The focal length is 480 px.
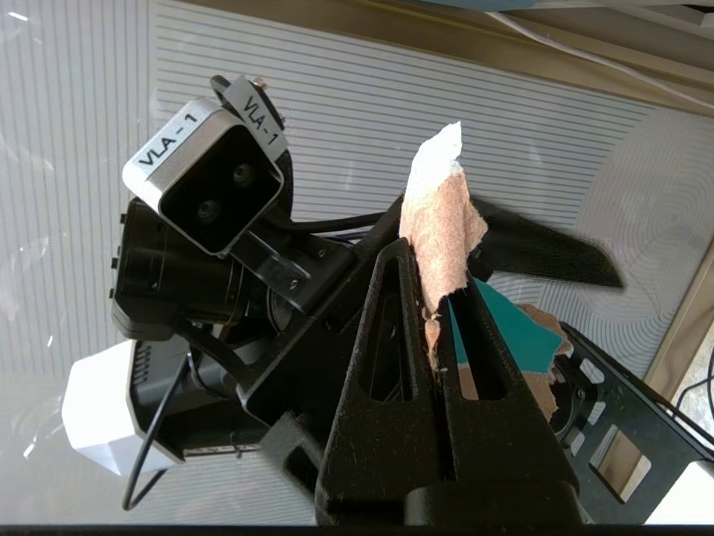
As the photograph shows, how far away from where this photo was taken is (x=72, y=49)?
56.9 cm

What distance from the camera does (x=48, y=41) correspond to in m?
0.559

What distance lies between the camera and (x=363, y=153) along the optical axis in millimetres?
715

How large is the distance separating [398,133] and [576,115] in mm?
324

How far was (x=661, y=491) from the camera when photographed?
1.347 ft

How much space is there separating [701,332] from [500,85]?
0.819 m

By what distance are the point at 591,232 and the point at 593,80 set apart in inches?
11.66

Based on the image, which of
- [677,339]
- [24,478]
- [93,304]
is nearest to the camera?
[93,304]

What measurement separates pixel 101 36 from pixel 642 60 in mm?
728

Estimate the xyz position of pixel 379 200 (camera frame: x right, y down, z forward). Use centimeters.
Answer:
(3.4, -10.6, 75.5)

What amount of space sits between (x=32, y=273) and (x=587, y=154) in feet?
2.930

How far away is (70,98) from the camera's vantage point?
0.590 metres

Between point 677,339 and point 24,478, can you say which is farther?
point 677,339

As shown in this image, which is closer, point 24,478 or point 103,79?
point 103,79

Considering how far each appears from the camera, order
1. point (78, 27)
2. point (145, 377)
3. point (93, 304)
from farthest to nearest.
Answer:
point (93, 304) → point (78, 27) → point (145, 377)

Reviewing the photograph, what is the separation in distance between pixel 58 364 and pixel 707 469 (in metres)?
0.826

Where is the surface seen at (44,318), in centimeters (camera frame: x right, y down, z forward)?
(-45.0, 7.2, 70.4)

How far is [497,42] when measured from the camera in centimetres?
66.7

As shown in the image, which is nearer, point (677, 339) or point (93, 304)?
point (93, 304)

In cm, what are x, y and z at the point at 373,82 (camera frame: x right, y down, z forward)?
(2.2, -26.0, 67.0)

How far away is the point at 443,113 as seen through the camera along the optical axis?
0.720m

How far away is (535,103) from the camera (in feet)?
2.489

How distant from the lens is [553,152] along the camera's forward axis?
2.663 ft
